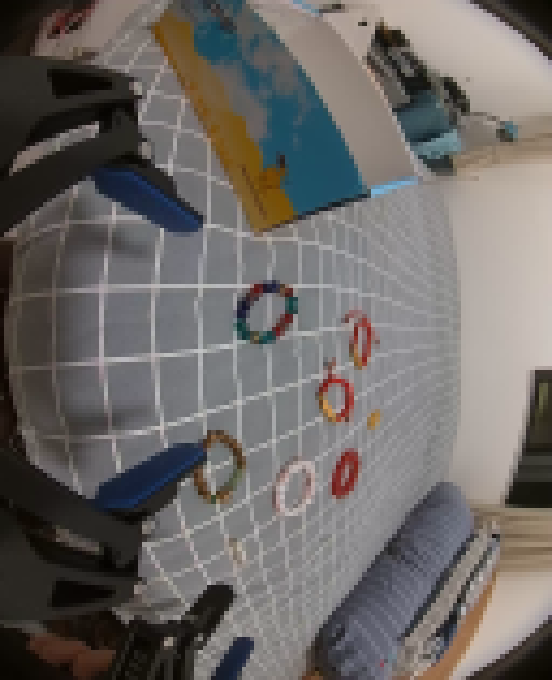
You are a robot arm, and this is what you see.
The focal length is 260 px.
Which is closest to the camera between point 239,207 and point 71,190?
point 71,190
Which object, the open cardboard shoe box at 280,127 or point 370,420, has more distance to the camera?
point 370,420
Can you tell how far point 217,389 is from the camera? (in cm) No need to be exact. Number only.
20
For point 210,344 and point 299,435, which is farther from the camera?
point 299,435
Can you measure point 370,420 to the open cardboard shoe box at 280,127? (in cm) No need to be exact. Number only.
41
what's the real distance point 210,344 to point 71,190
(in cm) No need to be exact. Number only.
16
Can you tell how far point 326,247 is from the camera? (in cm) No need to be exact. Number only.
30
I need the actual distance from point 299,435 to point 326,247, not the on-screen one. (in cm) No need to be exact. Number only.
22
